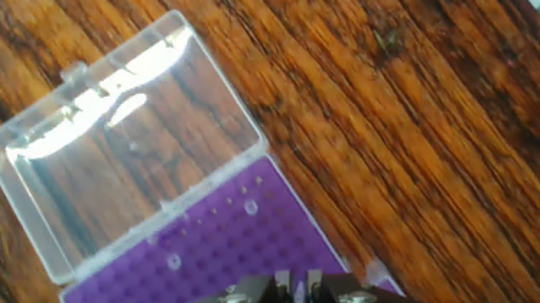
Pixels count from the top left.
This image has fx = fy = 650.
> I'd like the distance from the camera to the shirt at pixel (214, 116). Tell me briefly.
I can't find the shirt in this picture.
